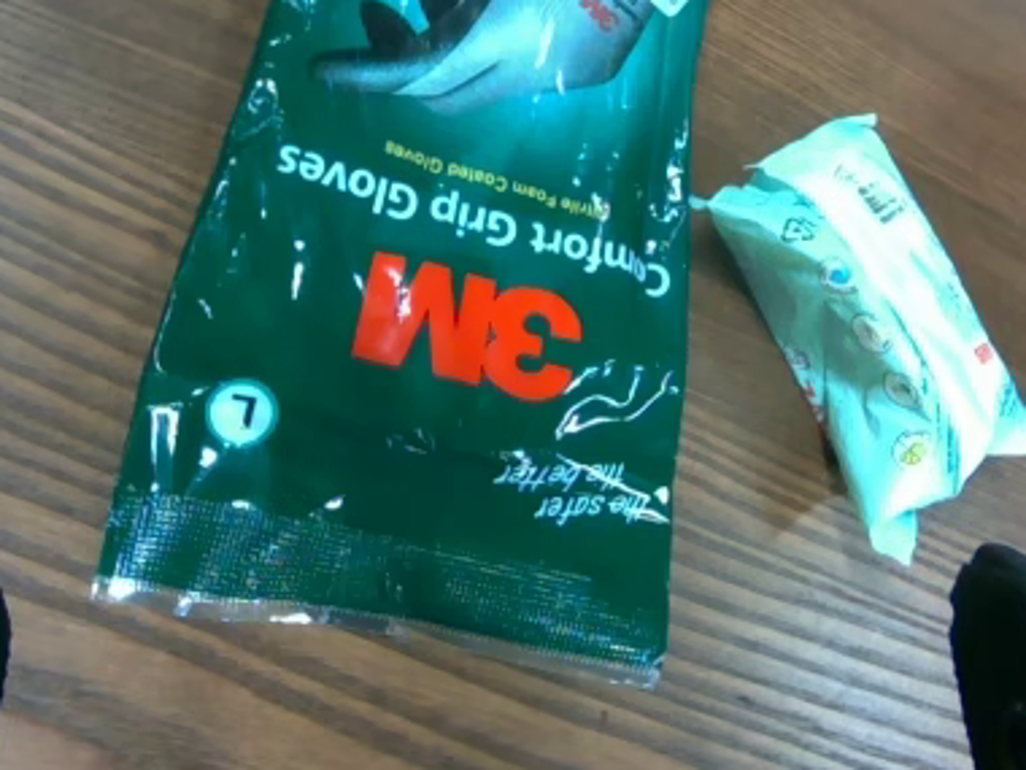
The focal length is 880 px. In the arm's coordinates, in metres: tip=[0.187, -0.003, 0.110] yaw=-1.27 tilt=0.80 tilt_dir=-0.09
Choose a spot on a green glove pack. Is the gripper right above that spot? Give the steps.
Green glove pack: pixel (398, 474)
Where the gripper would land: (301, 562)
Offset right in the image ~ 0.021 m
Offset up in the image ~ 0.020 m
Image right, in the arm's axes = (cos(yaw), sin(yaw)) = (cos(-1.27), sin(-1.27)) = (0.296, -0.955)
Image up, in the arm's axes = (-sin(yaw), cos(yaw)) = (0.955, 0.296)
Move = offset right * image right + offset up * image up = 0.021 * (0.296, -0.955) + 0.020 * (0.955, 0.296) = (0.025, -0.014) m
Target = tip + move = (0.187, -0.003) + (0.025, -0.014) = (0.212, -0.017) m
Distance to move = sqrt(0.025**2 + (-0.014)**2) = 0.029 m
Lined up (within 0.02 m)? 0.029 >= 0.02, so no
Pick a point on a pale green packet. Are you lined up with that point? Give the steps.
Pale green packet: pixel (824, 225)
Where the gripper would land: (301, 562)
Offset right in the image ~ 0.139 m
Offset up in the image ~ 0.093 m
Image right, in the arm's axes = (cos(yaw), sin(yaw)) = (cos(-1.27), sin(-1.27)) = (0.296, -0.955)
Image up, in the arm's axes = (-sin(yaw), cos(yaw)) = (0.955, 0.296)
Move = offset right * image right + offset up * image up = 0.139 * (0.296, -0.955) + 0.093 * (0.955, 0.296) = (0.130, -0.105) m
Target = tip + move = (0.187, -0.003) + (0.130, -0.105) = (0.317, -0.108) m
Distance to move = sqrt(0.130**2 + (-0.105)**2) = 0.167 m
Lined up (within 0.02 m)? 0.167 >= 0.02, so no
